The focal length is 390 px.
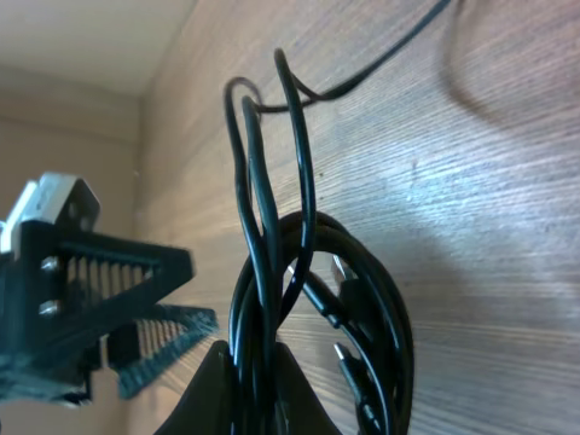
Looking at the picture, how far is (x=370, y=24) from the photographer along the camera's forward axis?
282 millimetres

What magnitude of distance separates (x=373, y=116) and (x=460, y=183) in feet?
0.268

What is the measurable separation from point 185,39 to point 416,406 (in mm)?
620

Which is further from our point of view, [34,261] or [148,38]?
[148,38]

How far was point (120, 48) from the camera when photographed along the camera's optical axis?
2.315 feet

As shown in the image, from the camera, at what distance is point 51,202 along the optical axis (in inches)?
8.86

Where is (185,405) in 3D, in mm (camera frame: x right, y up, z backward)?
(-17, -30, -62)

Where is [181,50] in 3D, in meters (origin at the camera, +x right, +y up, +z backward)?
(-0.184, 0.283, -0.646)

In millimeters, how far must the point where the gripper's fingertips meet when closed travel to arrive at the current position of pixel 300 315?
232

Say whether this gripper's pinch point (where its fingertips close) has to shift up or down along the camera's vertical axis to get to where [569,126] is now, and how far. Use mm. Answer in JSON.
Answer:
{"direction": "up", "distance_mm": 74}

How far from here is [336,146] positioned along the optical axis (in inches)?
11.86

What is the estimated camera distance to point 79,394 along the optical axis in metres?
0.224

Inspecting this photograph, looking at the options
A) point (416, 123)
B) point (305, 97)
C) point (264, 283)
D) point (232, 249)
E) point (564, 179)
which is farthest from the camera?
point (232, 249)

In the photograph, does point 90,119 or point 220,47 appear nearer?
point 220,47

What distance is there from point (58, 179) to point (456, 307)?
245 mm

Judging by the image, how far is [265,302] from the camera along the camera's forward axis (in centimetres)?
8.7

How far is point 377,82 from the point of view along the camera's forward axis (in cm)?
27.2

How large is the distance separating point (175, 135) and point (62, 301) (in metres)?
0.516

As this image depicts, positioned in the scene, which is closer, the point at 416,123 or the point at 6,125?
the point at 416,123

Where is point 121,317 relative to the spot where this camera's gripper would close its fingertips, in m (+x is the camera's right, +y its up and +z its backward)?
(-0.062, -0.008, -0.066)

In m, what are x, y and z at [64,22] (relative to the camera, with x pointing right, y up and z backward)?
(-0.385, 0.334, -0.630)

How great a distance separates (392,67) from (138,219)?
26.88 inches

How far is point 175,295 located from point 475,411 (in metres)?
0.457

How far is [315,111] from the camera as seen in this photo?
326 millimetres

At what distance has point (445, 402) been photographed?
214mm

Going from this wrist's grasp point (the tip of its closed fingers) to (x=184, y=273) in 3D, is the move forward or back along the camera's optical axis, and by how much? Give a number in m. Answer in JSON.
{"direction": "forward", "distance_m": 0.083}

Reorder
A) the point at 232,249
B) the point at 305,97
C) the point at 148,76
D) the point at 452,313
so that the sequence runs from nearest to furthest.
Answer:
the point at 452,313 < the point at 305,97 < the point at 232,249 < the point at 148,76
